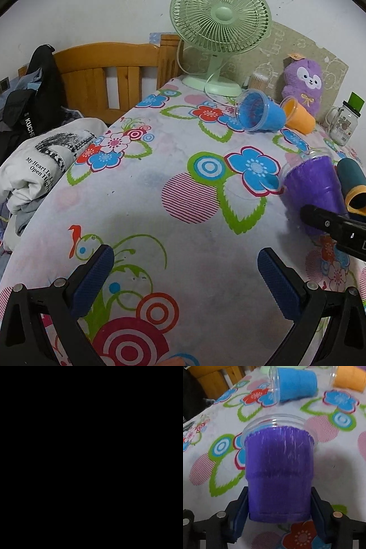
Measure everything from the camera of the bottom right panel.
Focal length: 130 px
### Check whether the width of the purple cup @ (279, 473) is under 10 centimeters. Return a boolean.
True

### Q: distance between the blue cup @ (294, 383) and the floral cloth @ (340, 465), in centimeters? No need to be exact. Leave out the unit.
15

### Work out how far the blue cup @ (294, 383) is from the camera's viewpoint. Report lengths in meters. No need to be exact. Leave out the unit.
0.19

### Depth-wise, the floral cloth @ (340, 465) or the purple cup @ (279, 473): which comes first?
purple cup

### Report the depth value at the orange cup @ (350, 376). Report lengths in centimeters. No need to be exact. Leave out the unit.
19

